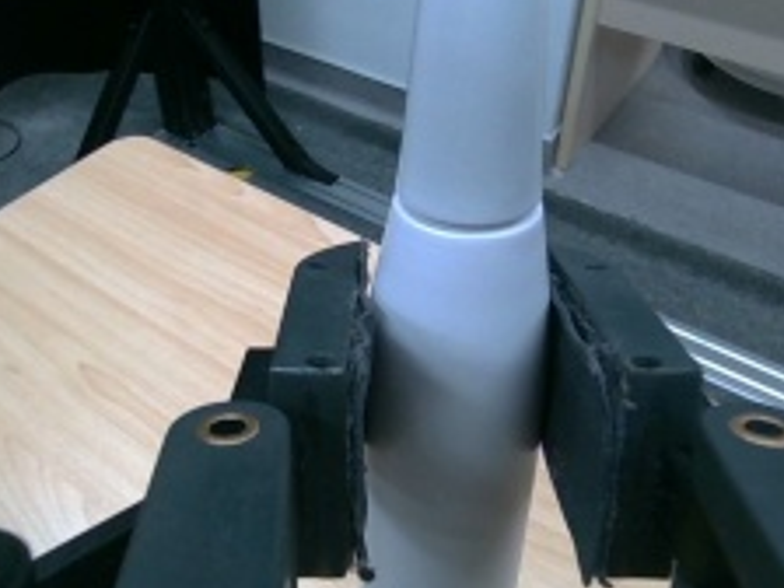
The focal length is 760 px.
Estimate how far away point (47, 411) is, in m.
0.412
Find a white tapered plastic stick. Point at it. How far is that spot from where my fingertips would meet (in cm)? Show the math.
Where the fingertips would meet: pixel (443, 302), depth ≈ 11.2 cm
White tapered plastic stick: pixel (460, 281), depth ≈ 8.4 cm
Ahead = object depth - fingertip depth = 8.4 - 11.2 = -2.8 cm
Right of the fingertips ≈ 0.0 cm
Down from the fingertips ≈ -0.4 cm
Distance = sqrt(ahead^2 + right^2 + down^2) = sqrt((-2.8)^2 + 0.0^2 + (-0.4)^2) = 2.8 cm
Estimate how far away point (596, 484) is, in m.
0.078
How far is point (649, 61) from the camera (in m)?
1.739
